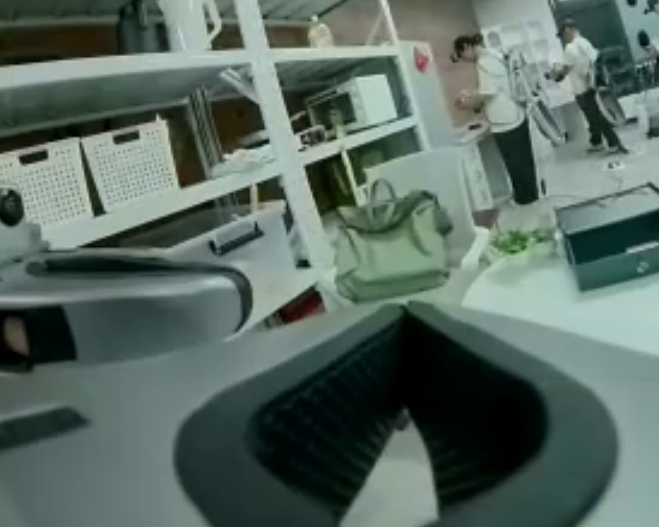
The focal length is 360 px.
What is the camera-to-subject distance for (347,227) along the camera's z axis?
4.953ft

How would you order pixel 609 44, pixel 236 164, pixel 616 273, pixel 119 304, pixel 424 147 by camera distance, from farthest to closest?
pixel 609 44, pixel 424 147, pixel 236 164, pixel 616 273, pixel 119 304

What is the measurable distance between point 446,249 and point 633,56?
465.2cm

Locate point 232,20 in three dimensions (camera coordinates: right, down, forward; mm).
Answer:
(-591, -1253, 1670)

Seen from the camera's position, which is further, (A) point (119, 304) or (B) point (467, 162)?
(B) point (467, 162)

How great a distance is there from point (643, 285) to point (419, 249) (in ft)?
2.804

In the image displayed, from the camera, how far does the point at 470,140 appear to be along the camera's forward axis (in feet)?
8.425

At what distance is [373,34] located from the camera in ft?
5.912

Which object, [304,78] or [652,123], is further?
[652,123]

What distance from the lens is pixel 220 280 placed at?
13.8 cm

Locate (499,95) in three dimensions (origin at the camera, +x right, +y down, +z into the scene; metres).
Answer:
(1.314, -1.247, 2.392)

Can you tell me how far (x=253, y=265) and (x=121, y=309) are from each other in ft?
3.629

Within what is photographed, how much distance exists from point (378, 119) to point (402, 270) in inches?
33.45

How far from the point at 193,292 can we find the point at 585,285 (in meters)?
0.660

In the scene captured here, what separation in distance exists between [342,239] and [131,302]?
1.372 metres

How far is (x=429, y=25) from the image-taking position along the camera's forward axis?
314.6 centimetres

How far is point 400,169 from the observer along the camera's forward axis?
143.4 cm

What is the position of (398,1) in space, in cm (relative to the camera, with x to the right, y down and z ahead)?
(58.9, -244.8, 277.9)

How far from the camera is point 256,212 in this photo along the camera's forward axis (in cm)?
116.3

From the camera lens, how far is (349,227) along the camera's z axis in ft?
4.939

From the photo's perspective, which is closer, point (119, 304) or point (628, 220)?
point (119, 304)

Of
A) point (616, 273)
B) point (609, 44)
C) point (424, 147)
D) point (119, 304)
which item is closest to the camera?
point (119, 304)

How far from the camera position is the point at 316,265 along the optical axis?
141.2 cm
